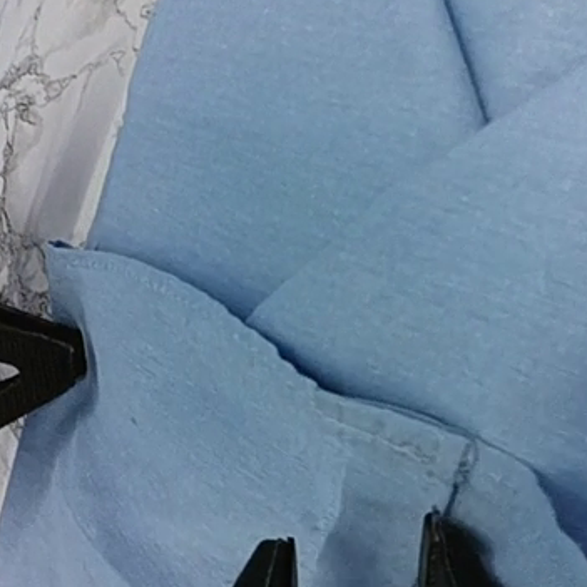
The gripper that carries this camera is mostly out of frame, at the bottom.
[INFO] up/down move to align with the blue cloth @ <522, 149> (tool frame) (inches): 2.6 up
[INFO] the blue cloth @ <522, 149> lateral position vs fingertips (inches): 1.1 to the right
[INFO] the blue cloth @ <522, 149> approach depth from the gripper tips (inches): 1.2
